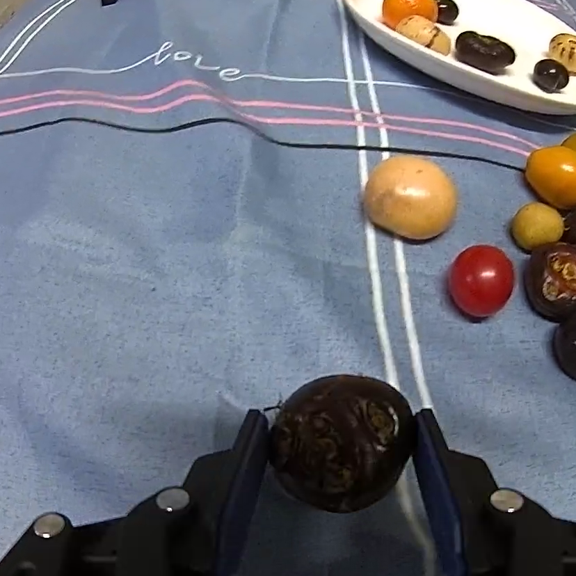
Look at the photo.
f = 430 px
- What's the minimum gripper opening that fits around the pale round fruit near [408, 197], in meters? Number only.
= 0.045
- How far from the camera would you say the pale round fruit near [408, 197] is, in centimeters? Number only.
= 18.9
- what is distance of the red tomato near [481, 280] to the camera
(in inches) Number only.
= 6.9
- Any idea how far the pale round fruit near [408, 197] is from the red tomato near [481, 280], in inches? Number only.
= 2.0
